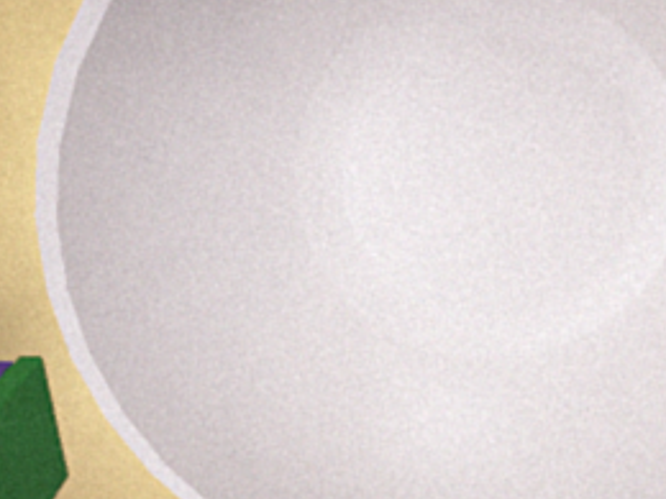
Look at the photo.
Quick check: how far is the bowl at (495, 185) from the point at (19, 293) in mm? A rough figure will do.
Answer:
97
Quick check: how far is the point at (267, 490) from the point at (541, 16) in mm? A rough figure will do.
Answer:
96
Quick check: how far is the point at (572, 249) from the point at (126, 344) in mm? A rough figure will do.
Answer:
81
